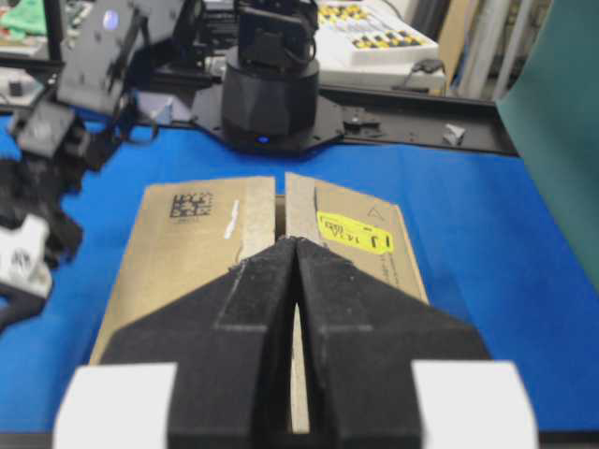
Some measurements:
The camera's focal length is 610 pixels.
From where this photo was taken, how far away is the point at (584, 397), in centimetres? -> Somewhere near 49.2 cm.
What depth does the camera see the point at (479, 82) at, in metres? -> Its depth is about 2.751 m.
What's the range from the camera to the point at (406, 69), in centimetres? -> I'd say 120.9 cm.
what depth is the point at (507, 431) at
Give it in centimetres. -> 7.9 cm.
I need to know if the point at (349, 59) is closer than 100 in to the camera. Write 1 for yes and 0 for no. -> 1
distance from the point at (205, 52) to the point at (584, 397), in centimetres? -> Approximately 73.2 cm.
